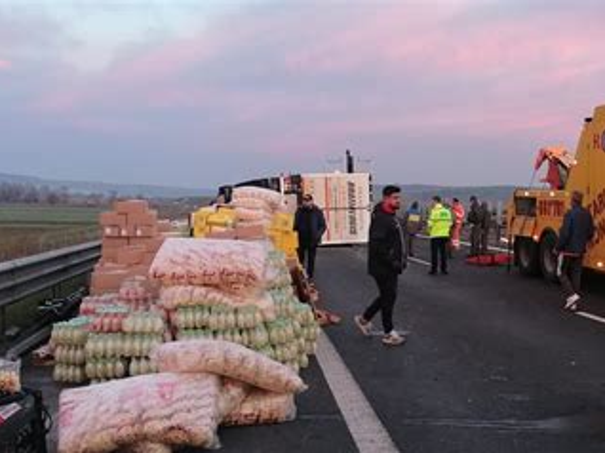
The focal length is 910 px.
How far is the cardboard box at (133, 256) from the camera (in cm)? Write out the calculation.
Opposite edges: (117, 255), (146, 255)
Physical size ≈ 34.8 cm
Size in pixels = 146 − 117 = 29 px
Depth = focal length × physical size ÷ size in pixels = 910 × 34.8 ÷ 29 = 1092.0 cm
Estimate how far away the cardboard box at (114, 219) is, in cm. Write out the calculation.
Opposite edges: (99, 219), (127, 219)
Physical size ≈ 39.1 cm
Size in pixels = 127 − 99 = 28 px
Depth = focal length × physical size ÷ size in pixels = 910 × 39.1 ÷ 28 = 1270.8 cm
